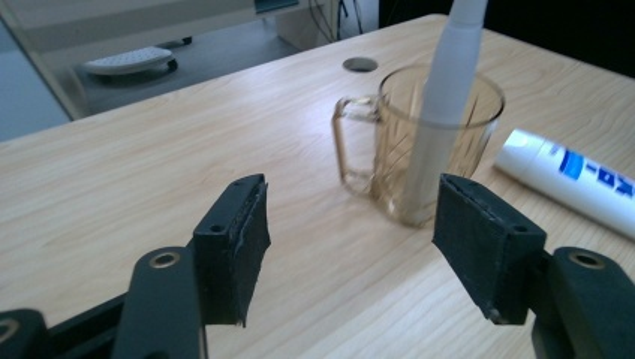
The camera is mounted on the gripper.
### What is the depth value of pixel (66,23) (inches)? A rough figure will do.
40

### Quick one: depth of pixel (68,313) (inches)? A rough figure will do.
8

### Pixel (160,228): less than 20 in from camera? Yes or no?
yes

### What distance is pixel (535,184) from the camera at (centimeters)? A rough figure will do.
26

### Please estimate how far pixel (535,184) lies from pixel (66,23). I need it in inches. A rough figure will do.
53

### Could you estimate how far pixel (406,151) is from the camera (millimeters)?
209

